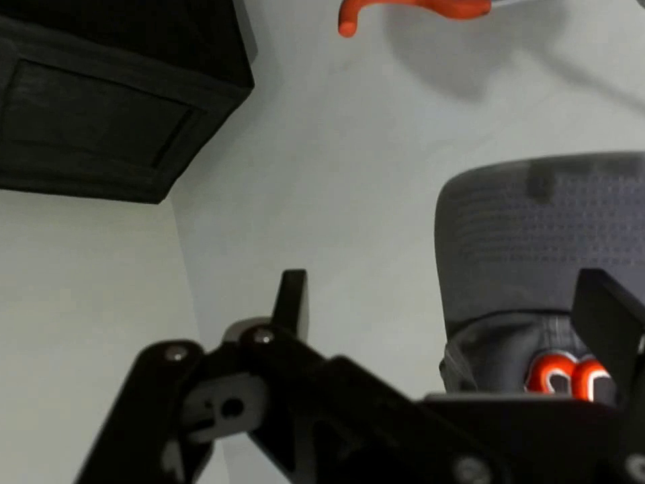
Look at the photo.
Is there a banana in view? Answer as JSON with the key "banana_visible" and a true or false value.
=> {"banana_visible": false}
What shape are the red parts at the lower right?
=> Rounded loops
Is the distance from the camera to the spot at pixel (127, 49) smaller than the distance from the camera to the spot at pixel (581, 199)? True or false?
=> False.
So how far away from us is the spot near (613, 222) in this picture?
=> 18.4 cm.
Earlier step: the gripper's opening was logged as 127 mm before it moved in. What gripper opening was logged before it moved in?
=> 127 mm
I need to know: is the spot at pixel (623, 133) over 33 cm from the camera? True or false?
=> True.
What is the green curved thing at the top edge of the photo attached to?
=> It's orange, not green; its attachment isn't clear.
